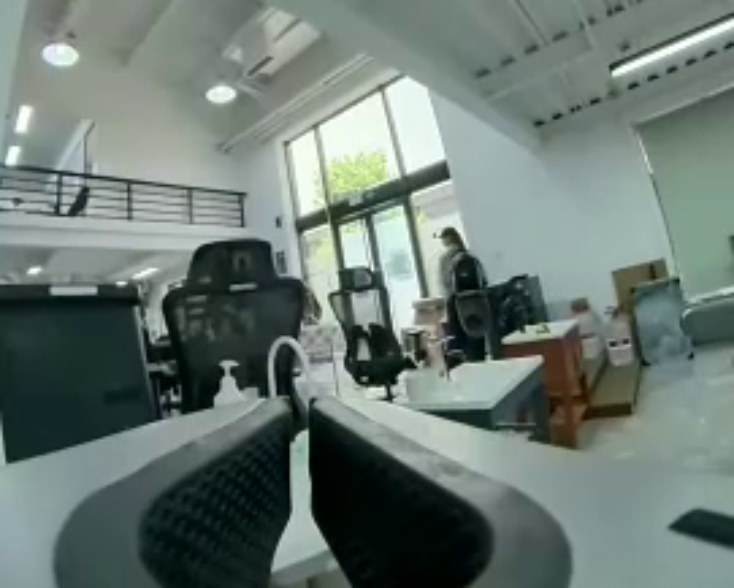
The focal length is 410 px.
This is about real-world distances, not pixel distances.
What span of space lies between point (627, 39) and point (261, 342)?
12.057 feet

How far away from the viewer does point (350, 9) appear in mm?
1821

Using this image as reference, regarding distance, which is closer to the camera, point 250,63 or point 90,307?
point 90,307

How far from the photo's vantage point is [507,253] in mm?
5375

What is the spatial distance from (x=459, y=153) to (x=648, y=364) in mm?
3556

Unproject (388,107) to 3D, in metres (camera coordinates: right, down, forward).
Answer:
(0.426, -3.071, 6.340)

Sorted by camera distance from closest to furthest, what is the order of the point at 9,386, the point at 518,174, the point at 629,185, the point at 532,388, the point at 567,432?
1. the point at 9,386
2. the point at 532,388
3. the point at 567,432
4. the point at 629,185
5. the point at 518,174

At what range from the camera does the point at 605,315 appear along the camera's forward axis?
4.530 m

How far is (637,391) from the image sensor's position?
11.873ft

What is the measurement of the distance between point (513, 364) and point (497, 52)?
2509 mm

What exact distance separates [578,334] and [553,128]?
305.0 cm

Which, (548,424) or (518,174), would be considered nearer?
(548,424)

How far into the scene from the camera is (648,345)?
4.182 m

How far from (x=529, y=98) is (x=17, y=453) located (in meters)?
4.870

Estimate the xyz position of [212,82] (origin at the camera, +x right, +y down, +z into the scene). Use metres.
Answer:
(-2.730, -3.745, 6.298)

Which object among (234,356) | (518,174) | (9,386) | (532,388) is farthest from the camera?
(518,174)

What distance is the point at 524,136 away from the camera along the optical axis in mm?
4421

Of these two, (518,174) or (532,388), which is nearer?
(532,388)

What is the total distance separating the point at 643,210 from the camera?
4481 mm

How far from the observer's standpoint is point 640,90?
4.190 metres

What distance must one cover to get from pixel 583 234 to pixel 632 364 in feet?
5.426

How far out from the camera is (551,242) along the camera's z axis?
16.672ft

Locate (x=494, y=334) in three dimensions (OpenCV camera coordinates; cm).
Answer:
(130.9, 43.7, 429.1)
